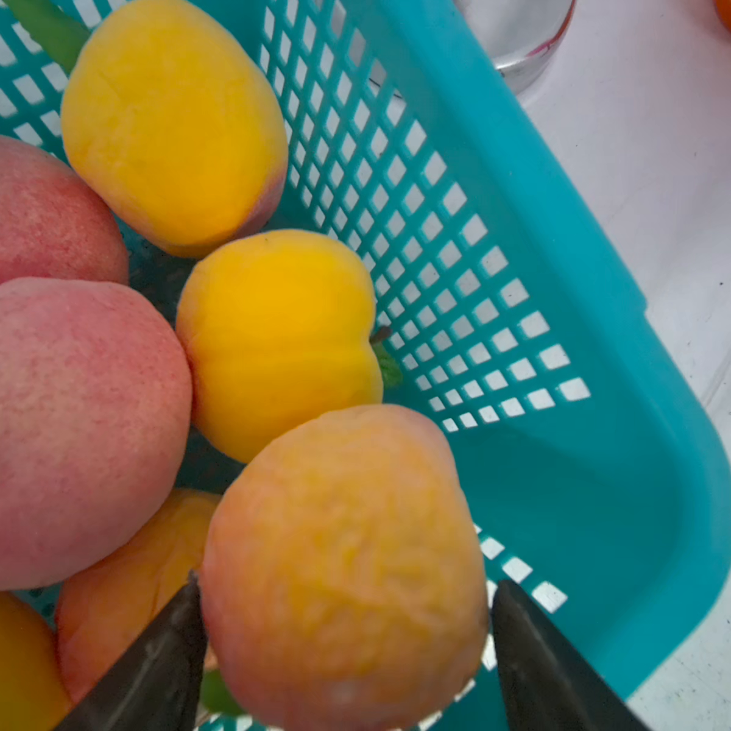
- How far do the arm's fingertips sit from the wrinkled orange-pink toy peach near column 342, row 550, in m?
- 0.031 m
